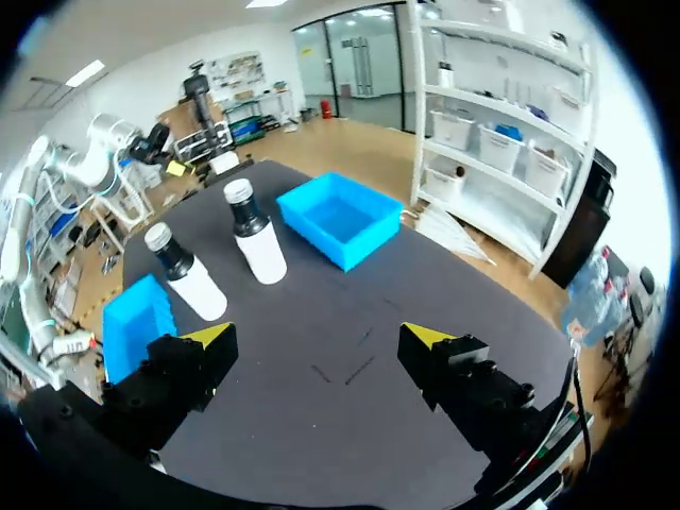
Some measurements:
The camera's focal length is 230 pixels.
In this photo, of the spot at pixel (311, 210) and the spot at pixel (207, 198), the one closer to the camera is the spot at pixel (311, 210).
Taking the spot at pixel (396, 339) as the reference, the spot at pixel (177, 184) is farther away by 2473 mm.
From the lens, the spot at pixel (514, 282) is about 1089 mm away.
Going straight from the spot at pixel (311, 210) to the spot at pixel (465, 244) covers 1235 mm.
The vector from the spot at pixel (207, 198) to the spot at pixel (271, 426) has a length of 714 mm.
